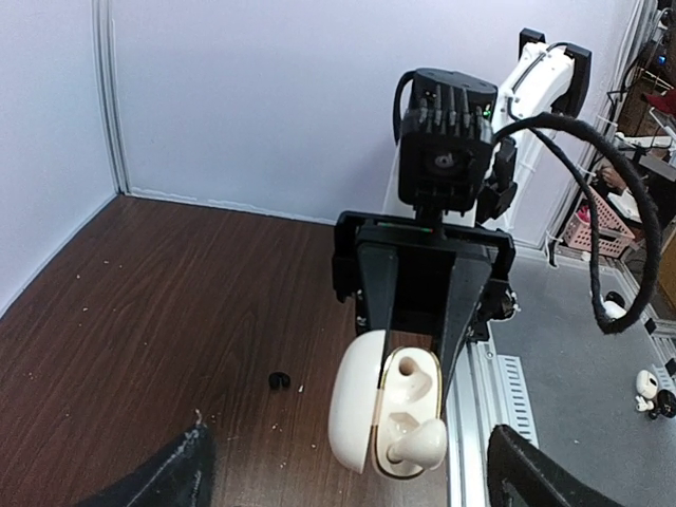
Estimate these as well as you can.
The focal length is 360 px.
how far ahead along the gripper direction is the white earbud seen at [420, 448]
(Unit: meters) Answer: 0.005m.
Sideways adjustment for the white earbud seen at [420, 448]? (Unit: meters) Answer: 0.022m to the right.
